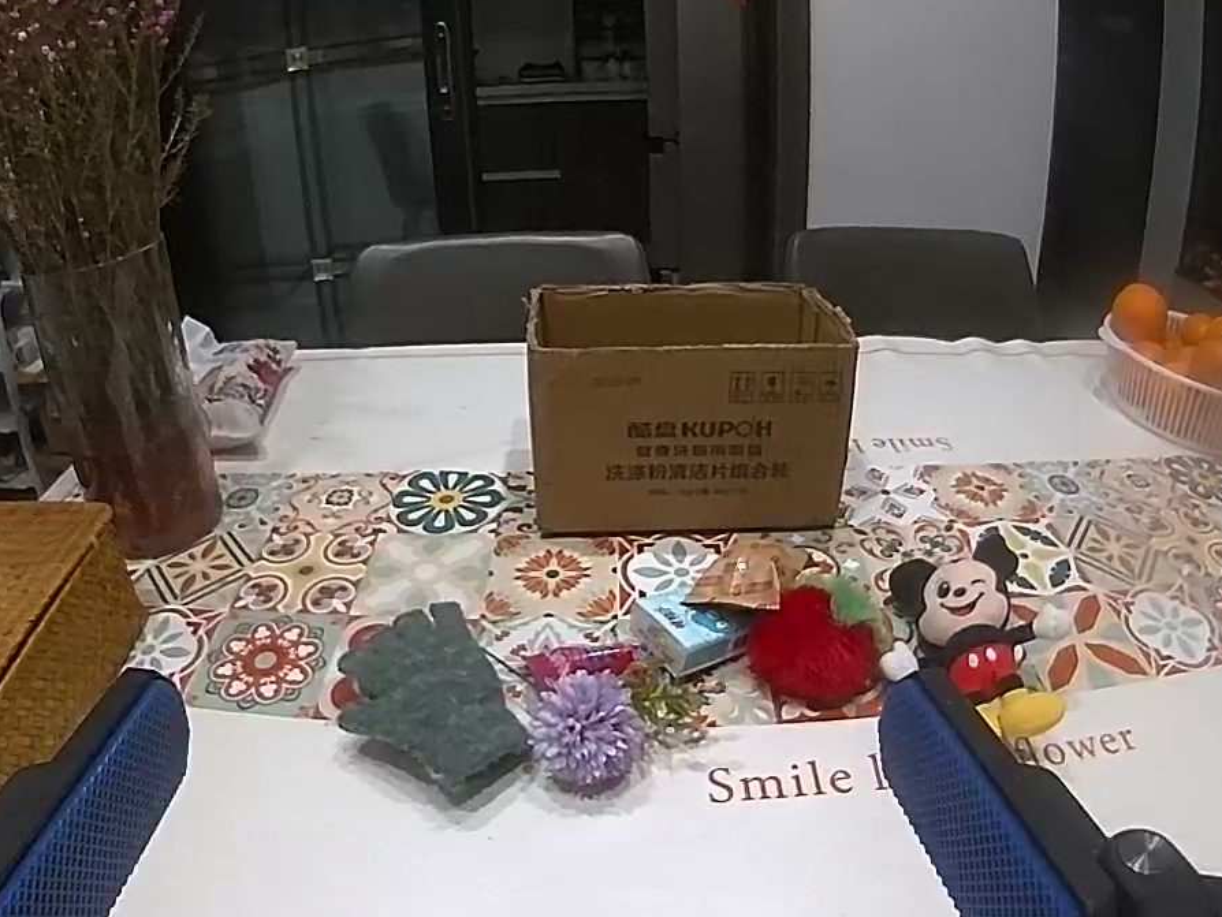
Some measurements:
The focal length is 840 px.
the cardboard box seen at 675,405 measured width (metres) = 0.227
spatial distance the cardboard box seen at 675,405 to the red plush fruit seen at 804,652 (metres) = 0.197
